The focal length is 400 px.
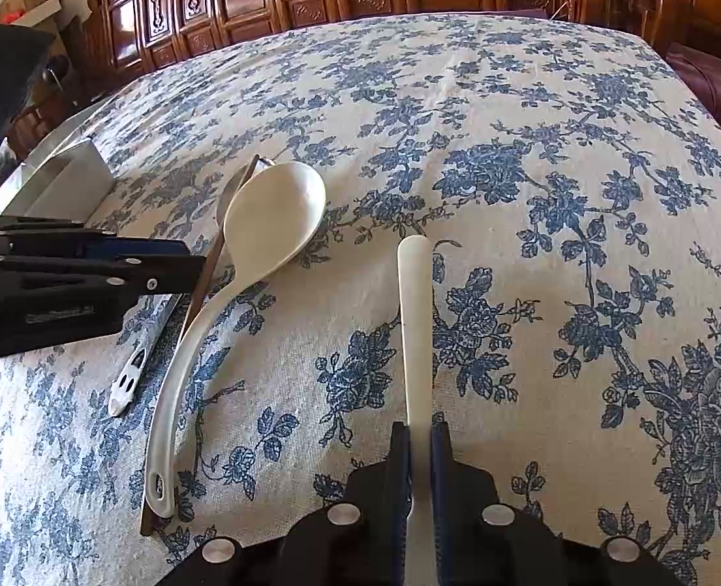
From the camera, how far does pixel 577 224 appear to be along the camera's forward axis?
6.76 inches

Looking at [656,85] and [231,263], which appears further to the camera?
[656,85]

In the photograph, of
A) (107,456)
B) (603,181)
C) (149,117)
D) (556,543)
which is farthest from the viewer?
(149,117)

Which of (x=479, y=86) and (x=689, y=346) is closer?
(x=689, y=346)

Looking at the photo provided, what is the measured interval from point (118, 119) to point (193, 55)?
1084 mm

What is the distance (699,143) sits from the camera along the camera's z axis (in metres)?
0.21

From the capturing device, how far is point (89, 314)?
4.38 inches

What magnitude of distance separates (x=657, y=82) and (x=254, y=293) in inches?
16.32

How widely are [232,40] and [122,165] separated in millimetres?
1215

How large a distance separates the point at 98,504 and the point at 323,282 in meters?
0.15

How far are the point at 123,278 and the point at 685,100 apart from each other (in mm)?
445

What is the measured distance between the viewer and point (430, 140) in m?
0.24

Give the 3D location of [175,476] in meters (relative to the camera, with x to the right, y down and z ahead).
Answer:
(-0.076, 0.069, 0.135)

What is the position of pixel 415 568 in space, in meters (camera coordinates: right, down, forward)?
(0.014, 0.082, 0.099)

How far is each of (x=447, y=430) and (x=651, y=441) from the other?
0.07 m

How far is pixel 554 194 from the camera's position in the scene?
19.0 cm

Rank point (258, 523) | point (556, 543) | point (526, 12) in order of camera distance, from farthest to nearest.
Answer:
point (526, 12)
point (258, 523)
point (556, 543)

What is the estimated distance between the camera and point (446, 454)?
9.9 centimetres

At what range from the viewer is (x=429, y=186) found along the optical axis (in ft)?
0.69

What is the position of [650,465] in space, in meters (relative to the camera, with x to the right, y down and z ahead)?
(0.095, 0.056, 0.098)

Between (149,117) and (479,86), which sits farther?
(149,117)

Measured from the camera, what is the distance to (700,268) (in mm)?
141

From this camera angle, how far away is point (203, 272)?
19.0 cm
